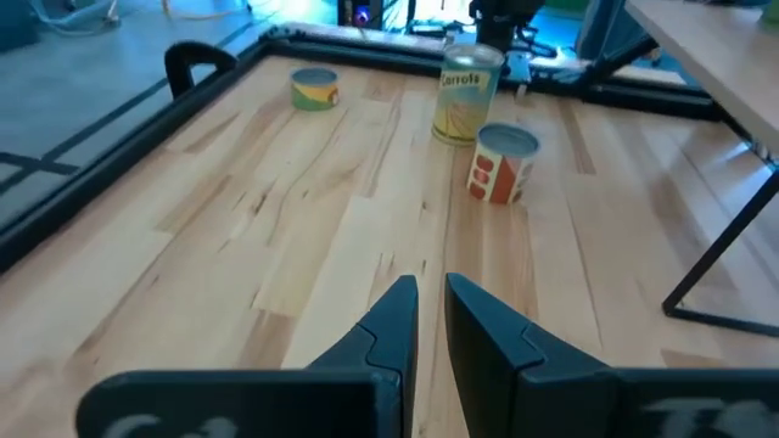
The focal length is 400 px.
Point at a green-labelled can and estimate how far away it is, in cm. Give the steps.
Pixel: (314, 86)
Edges: (291, 89), (336, 89)
Apparent span = 336 - 291 = 45 px
Physical span ≈ 5.7 cm
Depth = focal length × physical span / apparent span = 400 × 5.7 / 45 = 50.7 cm
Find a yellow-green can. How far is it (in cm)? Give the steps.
Pixel: (471, 67)
Edges: (459, 144), (476, 43)
Apparent span = √((476 - 459)² + (144 - 43)²) = 102 px
Physical span ≈ 11.3 cm
Depth = focal length × physical span / apparent span = 400 × 11.3 / 102 = 44.3 cm
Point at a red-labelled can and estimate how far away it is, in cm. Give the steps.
Pixel: (506, 145)
Edges: (495, 202), (511, 124)
Apparent span = √((511 - 495)² + (202 - 124)²) = 80 px
Physical span ≈ 8.2 cm
Depth = focal length × physical span / apparent span = 400 × 8.2 / 80 = 41.0 cm
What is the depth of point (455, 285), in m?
0.097
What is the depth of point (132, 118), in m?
2.072
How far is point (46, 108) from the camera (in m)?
2.081
